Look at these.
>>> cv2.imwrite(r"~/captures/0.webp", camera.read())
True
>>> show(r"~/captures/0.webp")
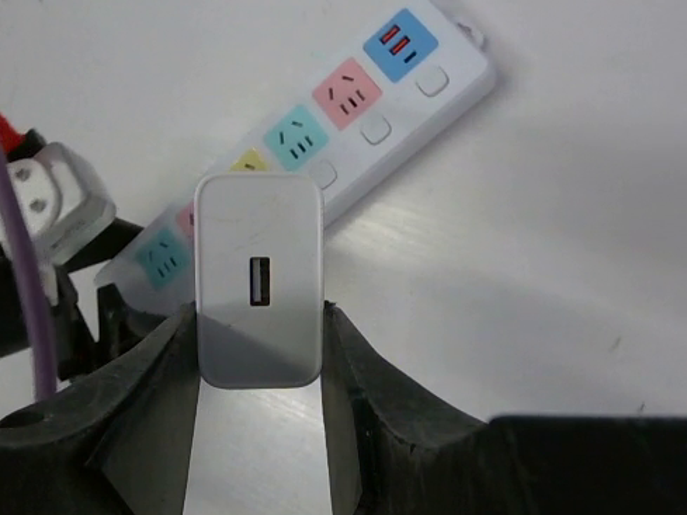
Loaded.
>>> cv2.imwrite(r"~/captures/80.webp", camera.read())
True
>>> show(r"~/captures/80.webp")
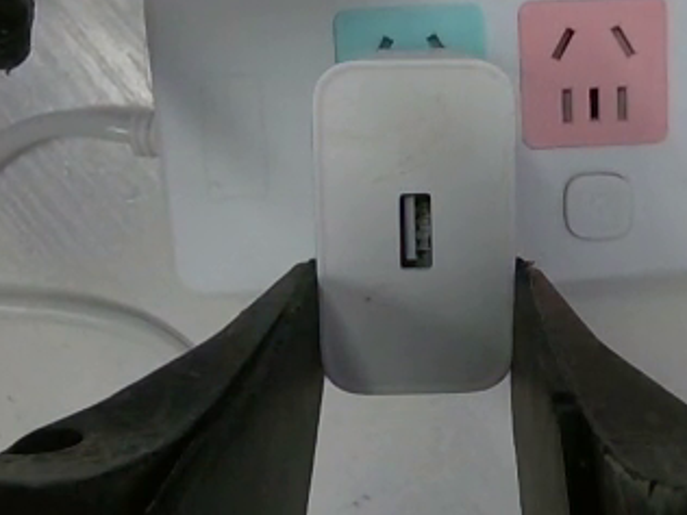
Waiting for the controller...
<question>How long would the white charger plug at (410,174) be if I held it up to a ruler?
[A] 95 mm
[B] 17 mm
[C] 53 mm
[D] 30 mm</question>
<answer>[C]</answer>
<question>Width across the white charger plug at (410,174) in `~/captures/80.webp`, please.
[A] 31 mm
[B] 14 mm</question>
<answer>[A]</answer>
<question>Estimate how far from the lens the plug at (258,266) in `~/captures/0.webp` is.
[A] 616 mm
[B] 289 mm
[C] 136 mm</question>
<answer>[C]</answer>
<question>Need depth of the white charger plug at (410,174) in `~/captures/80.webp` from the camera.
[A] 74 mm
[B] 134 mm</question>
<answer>[B]</answer>
